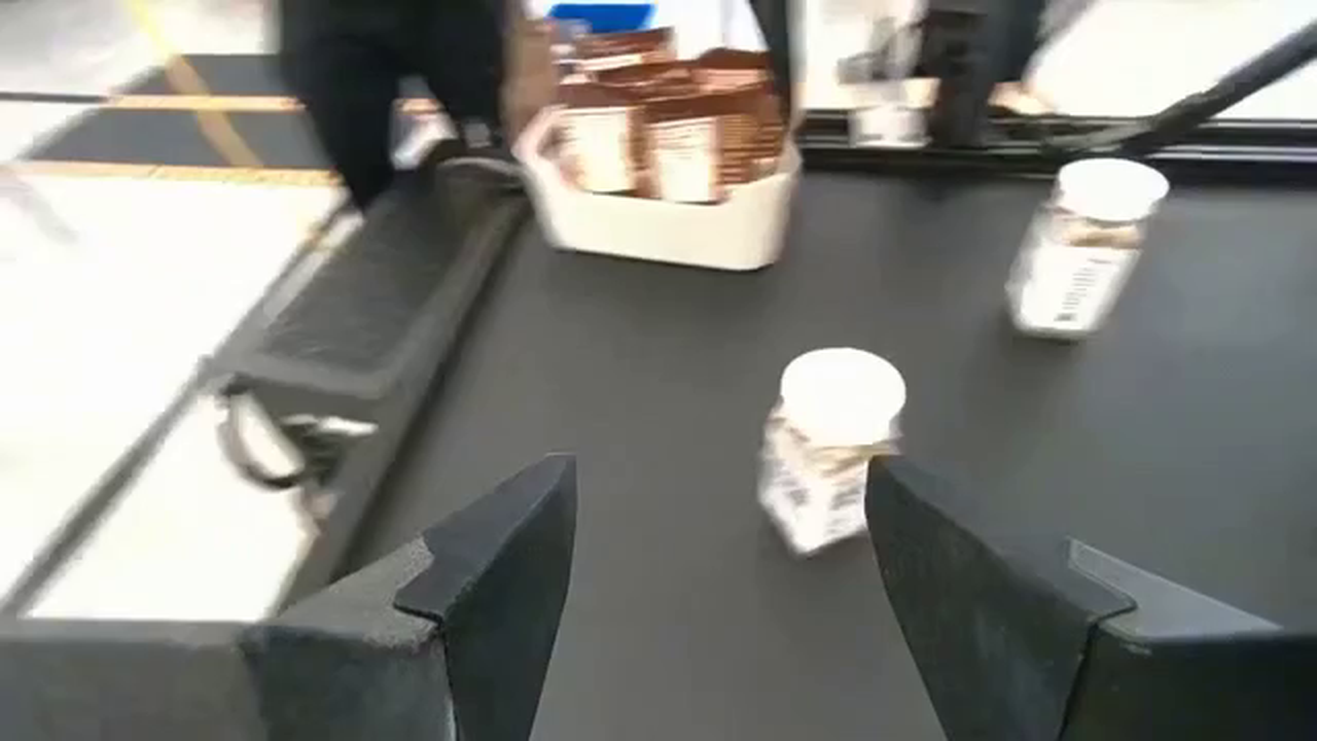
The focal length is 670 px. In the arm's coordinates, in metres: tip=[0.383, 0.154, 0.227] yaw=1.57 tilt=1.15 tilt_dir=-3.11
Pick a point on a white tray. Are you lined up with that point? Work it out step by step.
White tray: pixel (725, 237)
Where the gripper would land, going straight down: below the image
Offset right in the image ≈ 0.019 m
Offset up in the image ≈ 0.347 m
Image right, in the arm's axes = (cos(yaw), sin(yaw)) = (cos(1.57), sin(1.57)) = (0.001, 1.000)
Image up, in the arm's axes = (-sin(yaw), cos(yaw)) = (-1.000, 0.001)
Move = offset right · image right + offset up · image up = 0.019 · (0.001, 1.000) + 0.347 · (-1.000, 0.001) = (-0.347, 0.019) m
New position = tip + move = (0.383, 0.154) + (-0.347, 0.019) = (0.036, 0.173) m
Length of the move = √((-0.347)² + 0.019²) = 0.348 m
Lined up (within 0.02 m)? 0.348 ≥ 0.02, so no
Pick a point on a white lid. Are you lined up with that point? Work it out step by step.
White lid: pixel (844, 387)
Where the gripper would land, going straight down: below the image
Offset right in the image ≈ 0.057 m
Offset up in the image ≈ 0.134 m
Image right, in the arm's axes = (cos(yaw), sin(yaw)) = (cos(1.57), sin(1.57)) = (0.001, 1.000)
Image up, in the arm's axes = (-sin(yaw), cos(yaw)) = (-1.000, 0.001)
Move = offset right · image right + offset up · image up = 0.057 · (0.001, 1.000) + 0.134 · (-1.000, 0.001) = (-0.134, 0.057) m
New position = tip + move = (0.383, 0.154) + (-0.134, 0.057) = (0.249, 0.211) m
Length of the move = √((-0.134)² + 0.057²) = 0.146 m
Lined up (within 0.02 m)? 0.146 ≥ 0.02, so no
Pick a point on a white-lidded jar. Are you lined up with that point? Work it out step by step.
White-lidded jar: pixel (830, 429)
Where the gripper would land, going straight down: below the image
Offset right in the image ≈ 0.048 m
Offset up in the image ≈ 0.117 m
Image right, in the arm's axes = (cos(yaw), sin(yaw)) = (cos(1.57), sin(1.57)) = (0.001, 1.000)
Image up, in the arm's axes = (-sin(yaw), cos(yaw)) = (-1.000, 0.001)
Move = offset right · image right + offset up · image up = 0.048 · (0.001, 1.000) + 0.117 · (-1.000, 0.001) = (-0.117, 0.048) m
New position = tip + move = (0.383, 0.154) + (-0.117, 0.048) = (0.266, 0.202) m
Length of the move = √((-0.117)² + 0.048²) = 0.126 m
Lined up (within 0.02 m)? 0.126 ≥ 0.02, so no
